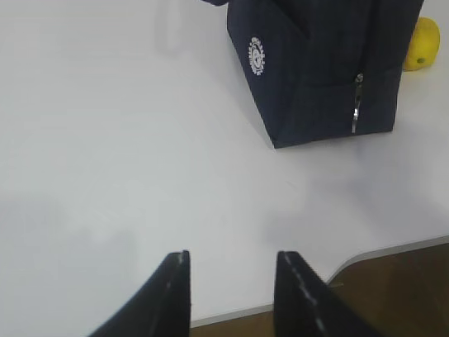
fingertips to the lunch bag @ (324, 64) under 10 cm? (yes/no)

No

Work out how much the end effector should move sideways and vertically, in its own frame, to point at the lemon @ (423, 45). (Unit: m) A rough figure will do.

In gripper coordinates, pointing the fingers straight at the lemon @ (423, 45) calls for a shift of 0.21 m right and 0.05 m up.

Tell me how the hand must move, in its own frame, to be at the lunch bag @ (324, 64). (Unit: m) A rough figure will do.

The gripper should go 0.08 m right, 0.04 m up and 0.24 m forward.

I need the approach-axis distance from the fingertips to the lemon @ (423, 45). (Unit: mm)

375 mm ahead.

